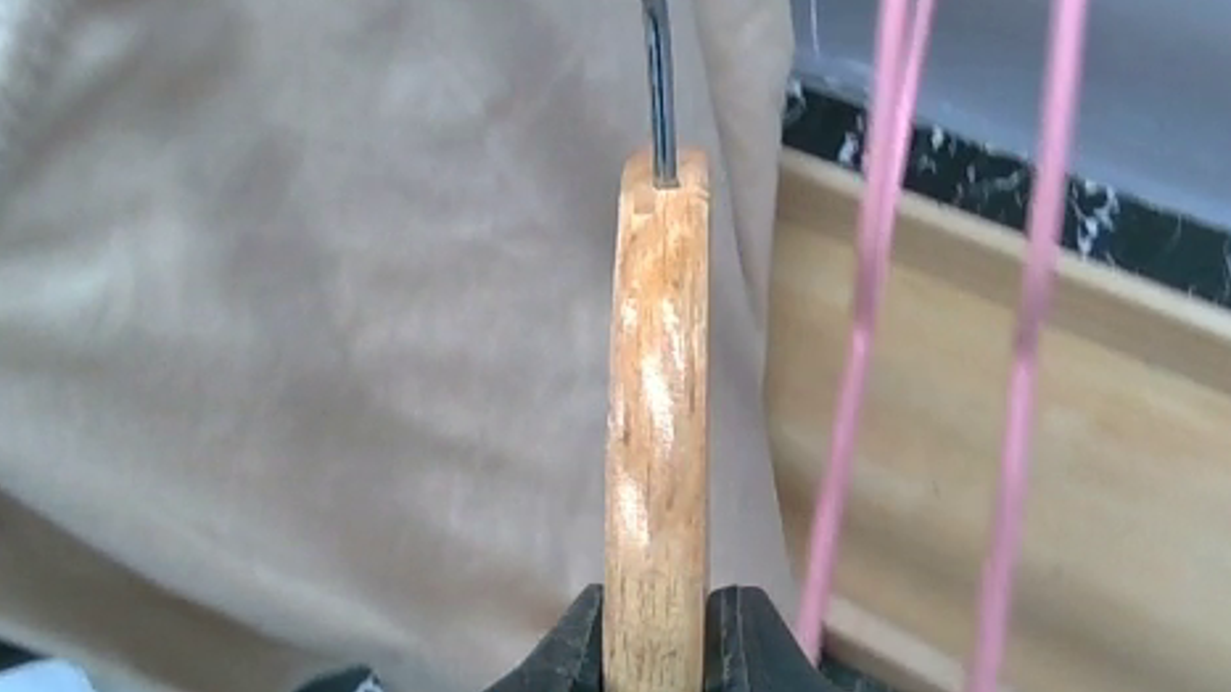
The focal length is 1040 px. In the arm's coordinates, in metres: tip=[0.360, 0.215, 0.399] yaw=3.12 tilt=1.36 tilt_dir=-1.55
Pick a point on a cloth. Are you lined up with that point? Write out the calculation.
Cloth: at (265, 128)
Going straight down, the gripper lands at: (671, 605)
Error right in the image ≈ -0.109 m
Error up in the image ≈ 0.143 m
Image right, in the arm's axes = (cos(yaw), sin(yaw)) = (cos(3.12), sin(3.12)) = (-1.000, 0.022)
Image up, in the arm's axes = (-sin(yaw), cos(yaw)) = (-0.022, -1.000)
Move = error right × image right + error up × image up = -0.109 × (-1.000, 0.022) + 0.143 × (-0.022, -1.000) = (0.106, -0.145) m
Goal = tip + move = (0.360, 0.215) + (0.106, -0.145) = (0.466, 0.070) m
Distance to move = √(0.106² + (-0.145)²) = 0.180 m
Lined up (within 0.02 m)? 0.180 ≥ 0.02, so no
